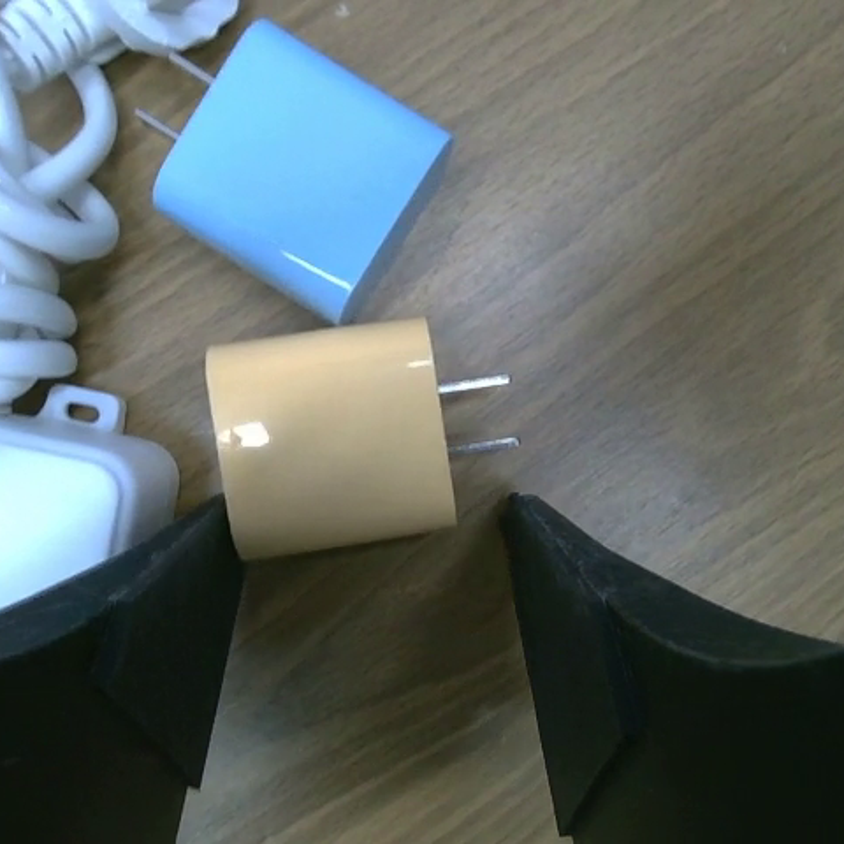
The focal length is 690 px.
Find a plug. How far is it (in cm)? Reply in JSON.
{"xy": [299, 171], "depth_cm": 12.3}
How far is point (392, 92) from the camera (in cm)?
15.0
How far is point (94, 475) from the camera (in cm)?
12.2
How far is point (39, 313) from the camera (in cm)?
12.8
